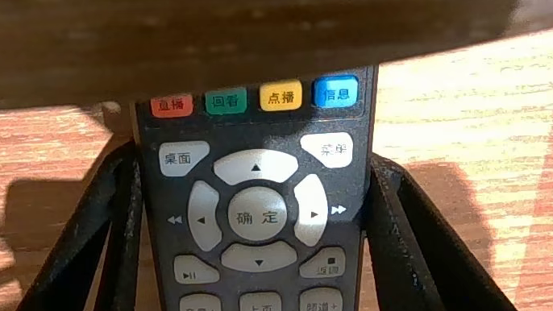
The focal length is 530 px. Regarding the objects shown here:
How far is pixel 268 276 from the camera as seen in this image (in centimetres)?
13.2

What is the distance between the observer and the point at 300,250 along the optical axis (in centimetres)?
13.1

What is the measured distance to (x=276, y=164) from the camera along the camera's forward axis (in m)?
0.123

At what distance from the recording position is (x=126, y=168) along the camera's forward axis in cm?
12.4

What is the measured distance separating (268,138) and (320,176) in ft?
0.051

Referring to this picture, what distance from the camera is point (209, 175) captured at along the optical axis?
12.3cm

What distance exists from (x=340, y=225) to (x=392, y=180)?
0.016m

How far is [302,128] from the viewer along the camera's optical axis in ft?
0.397

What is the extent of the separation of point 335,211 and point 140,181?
0.048 meters

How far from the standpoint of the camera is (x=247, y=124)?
4.71 inches

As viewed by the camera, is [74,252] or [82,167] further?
[82,167]

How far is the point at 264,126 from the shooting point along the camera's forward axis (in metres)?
0.120

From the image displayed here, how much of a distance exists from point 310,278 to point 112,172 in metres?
0.056

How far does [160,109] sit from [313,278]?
0.188 feet

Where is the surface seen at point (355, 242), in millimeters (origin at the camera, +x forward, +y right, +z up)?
(133, 19, -22)

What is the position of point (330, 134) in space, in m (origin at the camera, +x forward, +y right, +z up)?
(0.122, 0.012, 0.005)

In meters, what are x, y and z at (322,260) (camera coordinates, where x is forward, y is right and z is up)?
(0.133, 0.011, -0.026)

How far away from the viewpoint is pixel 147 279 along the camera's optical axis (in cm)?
15.0
